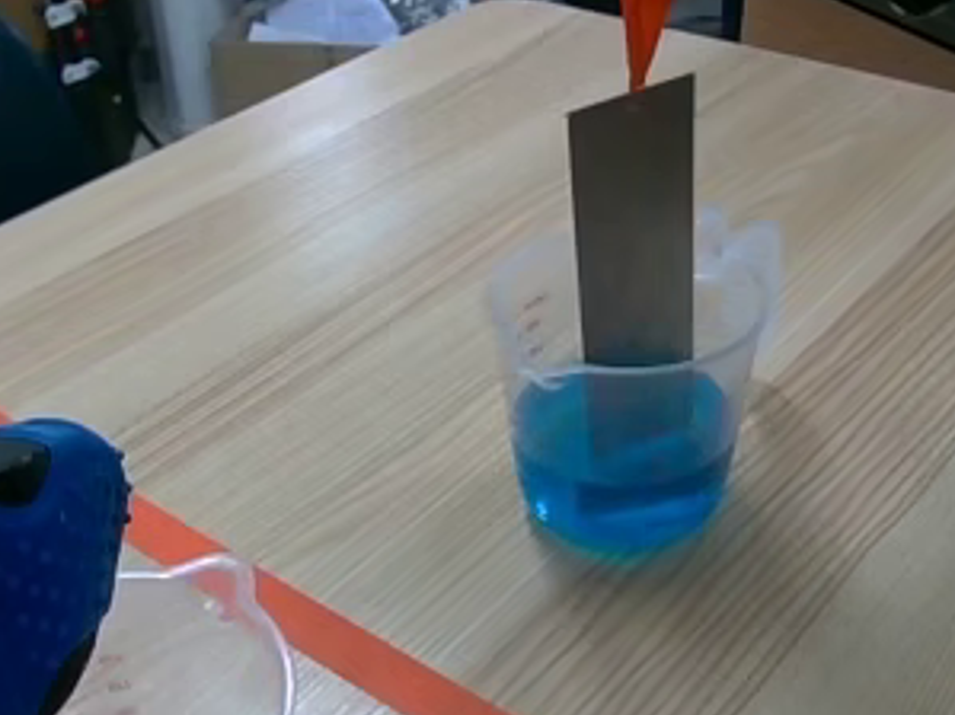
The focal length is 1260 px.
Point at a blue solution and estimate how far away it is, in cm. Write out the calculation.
Location: (624, 461)
Endpoints: (519, 470), (730, 458)
Apparent span = sqrt((730 - 519)^2 + (470 - 458)^2) = 211 px
Physical span: about 7.1 cm
Depth = focal length * physical span / apparent span = 1260 * 7.1 / 211 = 42.4 cm
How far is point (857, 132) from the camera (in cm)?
70.1
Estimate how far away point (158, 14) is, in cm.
243.0
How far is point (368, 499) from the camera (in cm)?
47.2
